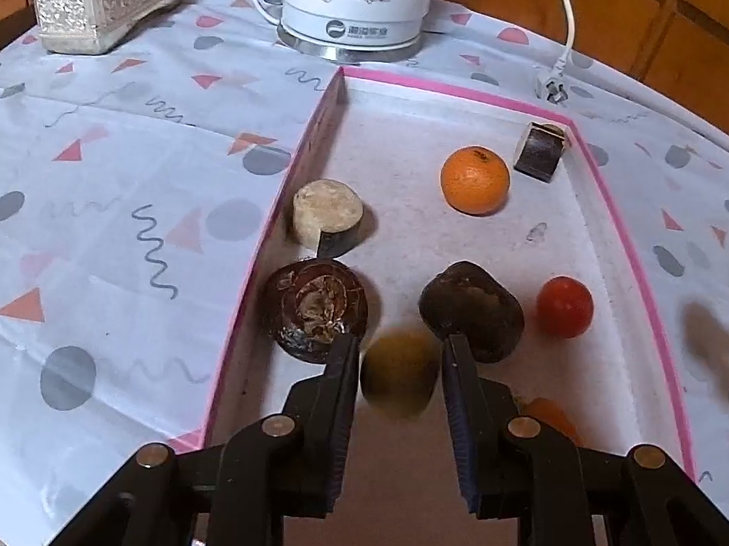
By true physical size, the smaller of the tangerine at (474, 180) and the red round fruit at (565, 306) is the red round fruit.
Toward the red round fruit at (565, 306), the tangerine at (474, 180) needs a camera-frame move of 37 mm right, 63 mm down and 41 mm back.
